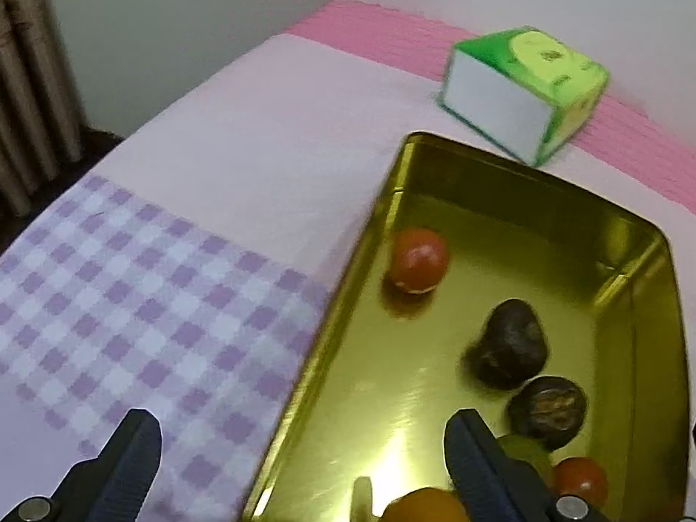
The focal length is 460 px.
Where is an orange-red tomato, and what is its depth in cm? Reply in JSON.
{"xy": [418, 263], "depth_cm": 21.8}
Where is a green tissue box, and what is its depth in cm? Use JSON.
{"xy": [518, 86], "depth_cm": 27.2}
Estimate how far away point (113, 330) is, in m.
0.221
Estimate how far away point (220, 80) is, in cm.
35.0
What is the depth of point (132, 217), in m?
0.262
